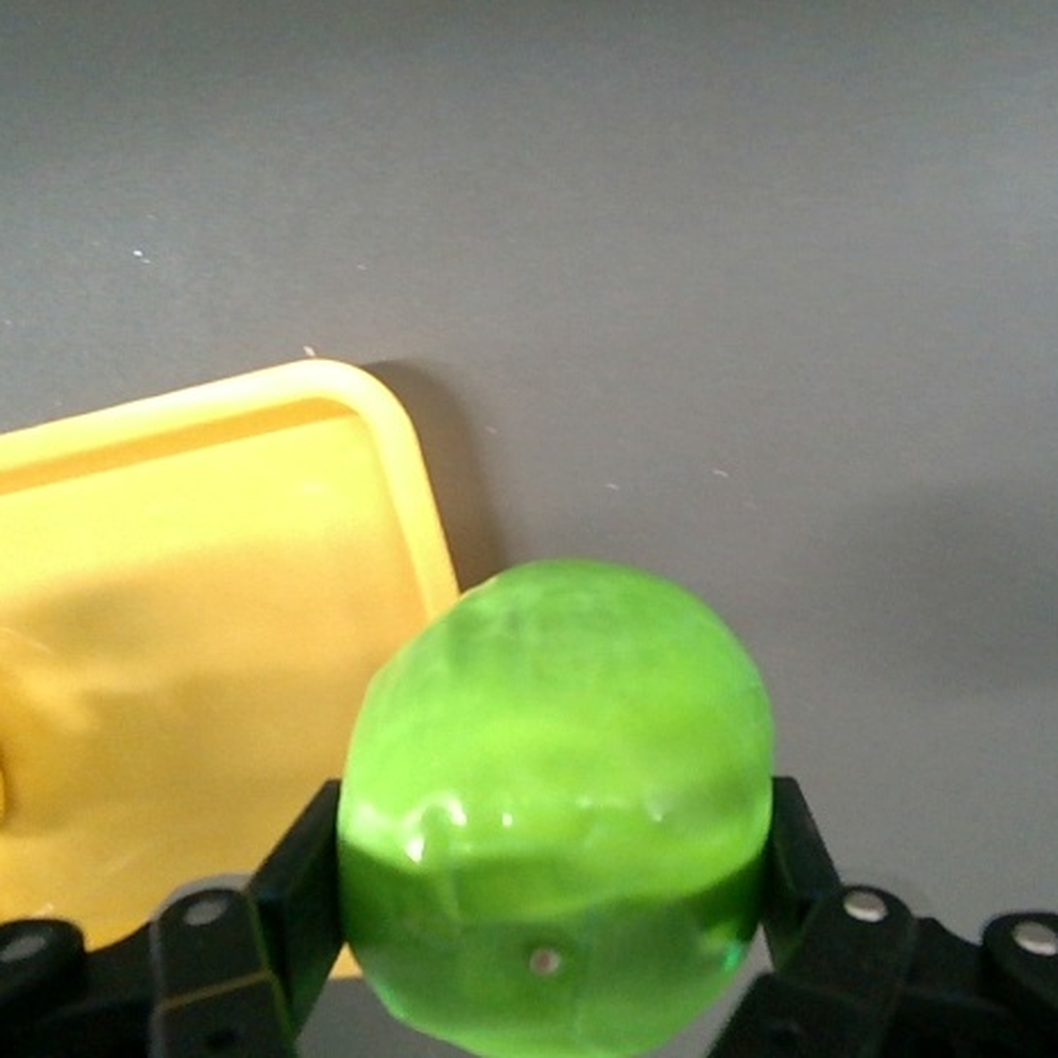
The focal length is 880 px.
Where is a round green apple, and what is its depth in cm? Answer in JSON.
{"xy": [556, 814], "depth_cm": 12.2}
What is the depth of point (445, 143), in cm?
32.2
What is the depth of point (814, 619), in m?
0.35
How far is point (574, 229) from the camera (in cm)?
32.4
